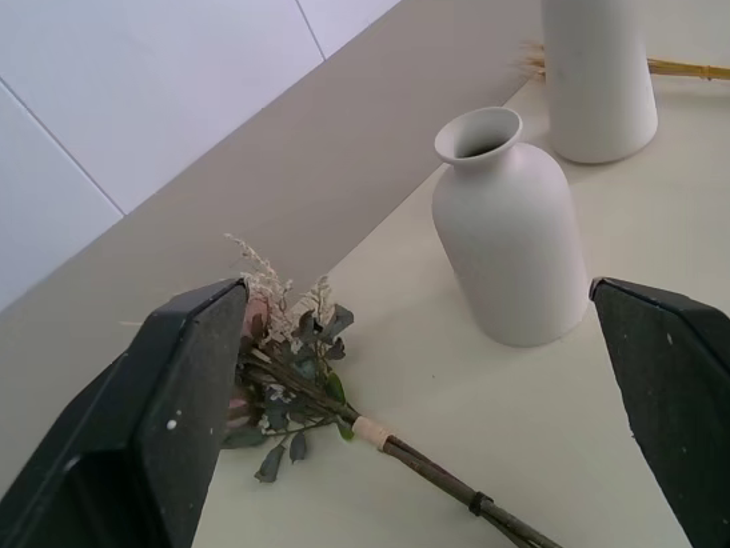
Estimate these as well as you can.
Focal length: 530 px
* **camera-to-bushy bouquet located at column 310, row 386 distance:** 35 centimetres
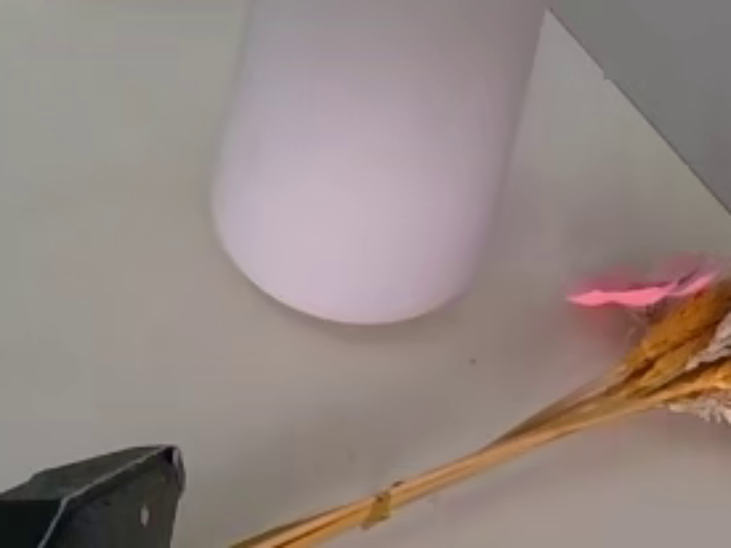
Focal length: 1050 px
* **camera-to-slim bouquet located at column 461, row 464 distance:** 26 centimetres
